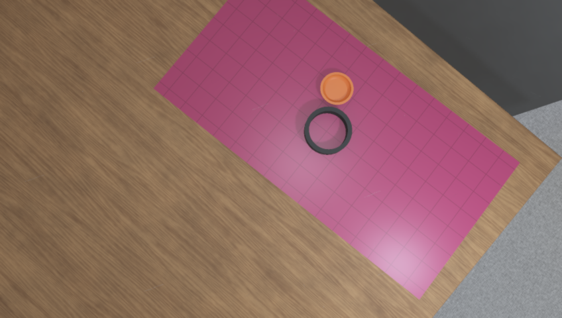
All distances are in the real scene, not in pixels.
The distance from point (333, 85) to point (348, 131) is 104 mm.
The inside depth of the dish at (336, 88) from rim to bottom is 9 mm.
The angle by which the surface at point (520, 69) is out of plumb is 0 degrees.
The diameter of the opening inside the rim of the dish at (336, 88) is 57 mm.
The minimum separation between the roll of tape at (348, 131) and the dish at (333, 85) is 8 mm.
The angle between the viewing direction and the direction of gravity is 5 degrees.
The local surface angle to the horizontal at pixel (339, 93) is 0 degrees.
